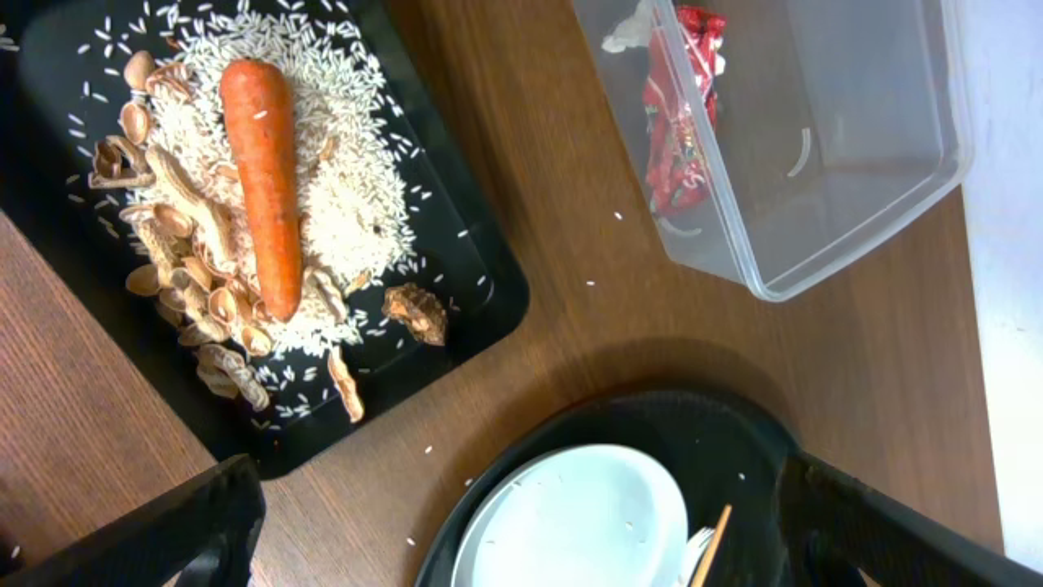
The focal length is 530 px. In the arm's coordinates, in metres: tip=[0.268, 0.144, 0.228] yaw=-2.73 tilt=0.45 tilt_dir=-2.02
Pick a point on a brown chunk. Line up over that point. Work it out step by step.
Brown chunk: at (414, 308)
Where the gripper would land: (384, 288)
Offset right in the picture ≈ 0.015 m
Offset up in the picture ≈ -0.011 m
Picture right, in the arm's axes = (cos(yaw), sin(yaw)) = (cos(-2.73), sin(-2.73)) = (-0.916, -0.400)
Picture up, in the arm's axes = (-sin(yaw), cos(yaw)) = (0.400, -0.916)
Move = offset right × picture right + offset up × picture up = 0.015 × (-0.916, -0.400) + (-0.011) × (0.400, -0.916) = (-0.018, 0.004) m
Goal = tip + move = (0.268, 0.144) + (-0.018, 0.004) = (0.250, 0.148) m
Length of the move = √((-0.018)² + 0.004²) = 0.018 m
Lined up already (within 0.02 m)? 0.018 < 0.02, so yes
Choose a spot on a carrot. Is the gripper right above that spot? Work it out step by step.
Carrot: at (255, 88)
Where the gripper would land: (384, 288)
Offset right in the picture ≈ -0.060 m
Offset up in the picture ≈ 0.103 m
Picture right, in the arm's axes = (cos(yaw), sin(yaw)) = (cos(-2.73), sin(-2.73)) = (-0.916, -0.400)
Picture up, in the arm's axes = (-sin(yaw), cos(yaw)) = (0.400, -0.916)
Move = offset right × picture right + offset up × picture up = -0.060 × (-0.916, -0.400) + 0.103 × (0.400, -0.916) = (0.096, -0.070) m
Goal = tip + move = (0.268, 0.144) + (0.096, -0.070) = (0.364, 0.074) m
Length of the move = √(0.096² + (-0.070)²) = 0.119 m
Lined up (within 0.02 m)? 0.119 ≥ 0.02, so no
